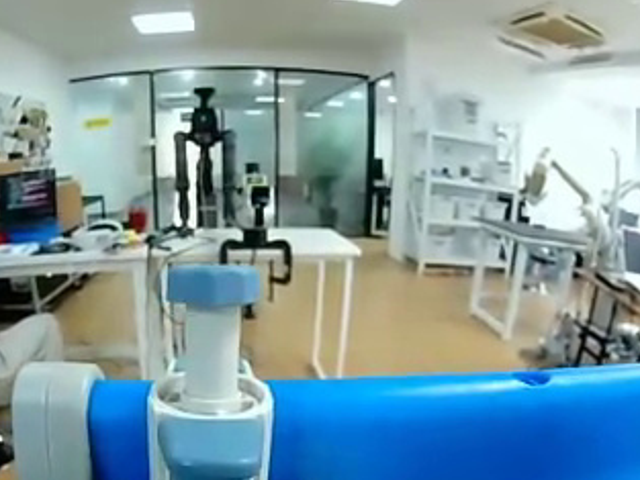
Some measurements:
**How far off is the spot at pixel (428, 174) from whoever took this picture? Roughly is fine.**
426cm

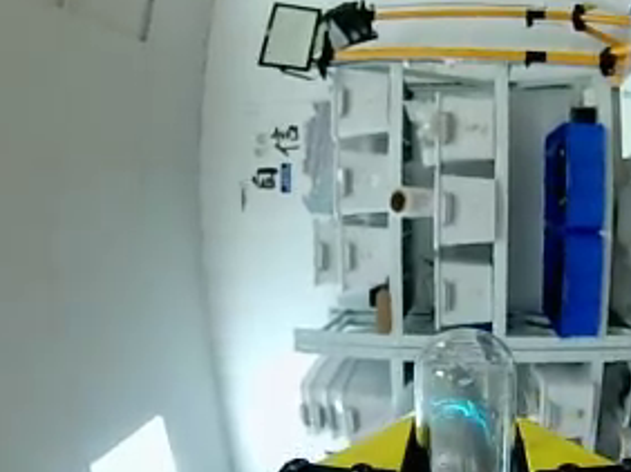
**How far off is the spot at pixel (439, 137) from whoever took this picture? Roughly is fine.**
173cm

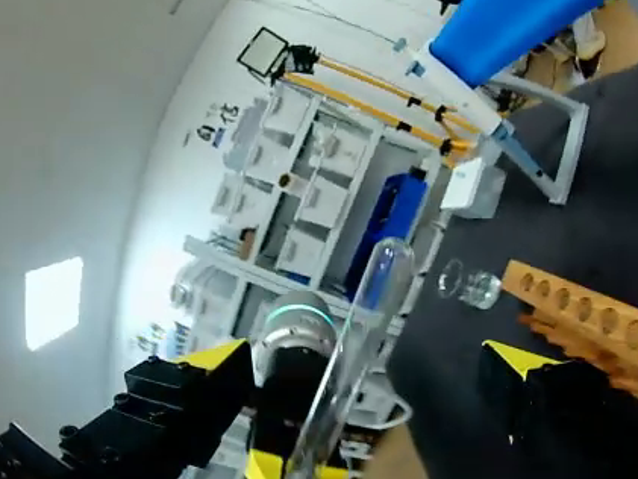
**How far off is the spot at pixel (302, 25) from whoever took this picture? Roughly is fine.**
223cm

